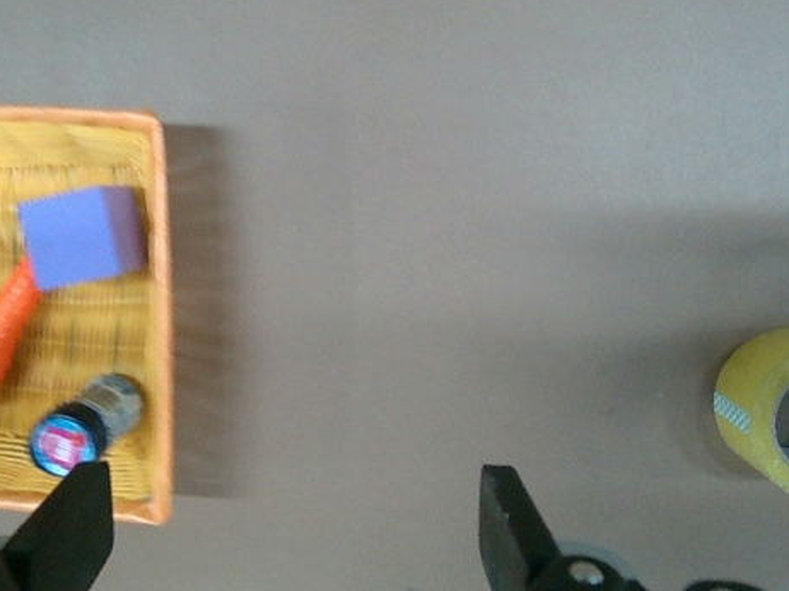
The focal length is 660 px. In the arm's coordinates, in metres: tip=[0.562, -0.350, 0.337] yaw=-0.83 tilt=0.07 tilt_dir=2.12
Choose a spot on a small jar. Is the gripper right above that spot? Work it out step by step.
Small jar: at (84, 429)
Spot straight below the gripper: (355, 306)
Error right in the picture ~ -0.173 m
Error up in the picture ~ -0.065 m
Picture right, in the arm's axes = (cos(yaw), sin(yaw)) = (cos(-0.83), sin(-0.83)) = (0.675, -0.738)
Picture up, in the arm's axes = (-sin(yaw), cos(yaw)) = (0.738, 0.675)
Move = error right * picture right + error up * picture up = -0.173 * (0.675, -0.738) + (-0.065) * (0.738, 0.675) = (-0.165, 0.084) m
New position = tip + move = (0.562, -0.350) + (-0.165, 0.084) = (0.397, -0.266) m
Distance to move = sqrt((-0.165)**2 + 0.084**2) = 0.185 m
Lined up (within 0.02 m)? 0.185 >= 0.02, so no
